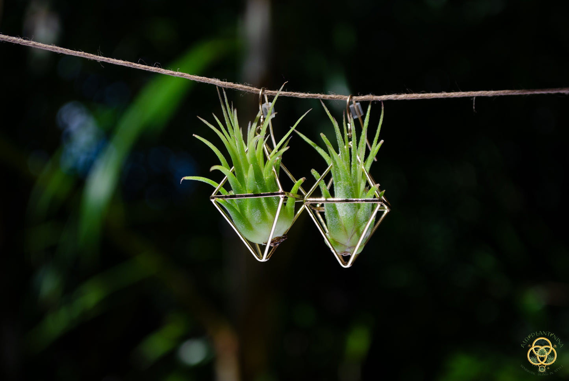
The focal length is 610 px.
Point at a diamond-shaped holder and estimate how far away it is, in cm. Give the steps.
Location: (278, 193)
Edges: (249, 250), (269, 149)
Span in the image = √((269 - 249)² + (250 - 149)²) = 103 px
Real span ≈ 3.0 cm
Distance = focal length × real span / span in the image = 610 × 3.0 / 103 = 17.8 cm
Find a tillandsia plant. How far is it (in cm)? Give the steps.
Location: (251, 176)
Edges: (224, 91), (271, 245)
Span in the image = √((271 - 224)² + (245 - 91)²) = 161 px
Real span ≈ 4.6 cm
Distance = focal length × real span / span in the image = 610 × 4.6 / 161 = 17.4 cm
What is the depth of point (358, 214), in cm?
17.4
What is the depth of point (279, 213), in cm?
17.0
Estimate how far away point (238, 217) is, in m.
0.17
